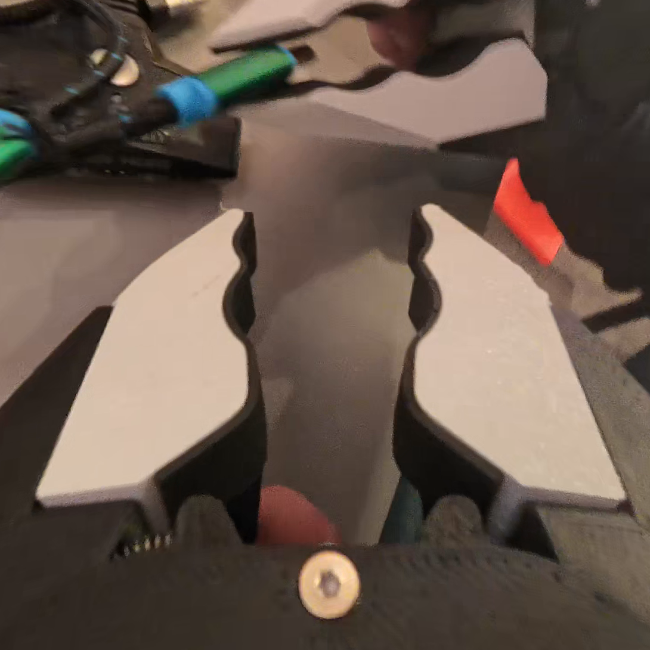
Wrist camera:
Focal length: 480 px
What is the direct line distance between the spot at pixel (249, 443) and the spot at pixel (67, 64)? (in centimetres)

Around 15.0 cm.

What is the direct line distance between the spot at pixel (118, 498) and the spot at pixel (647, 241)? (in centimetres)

Around 36.4 cm.

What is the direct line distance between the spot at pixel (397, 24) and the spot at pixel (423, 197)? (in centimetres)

Around 9.7 cm.

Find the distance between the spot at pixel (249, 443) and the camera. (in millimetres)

The depth is 77 mm.

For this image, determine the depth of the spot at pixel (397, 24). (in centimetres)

Maybe 17.4 cm.

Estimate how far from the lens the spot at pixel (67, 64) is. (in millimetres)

Approximately 151 mm.

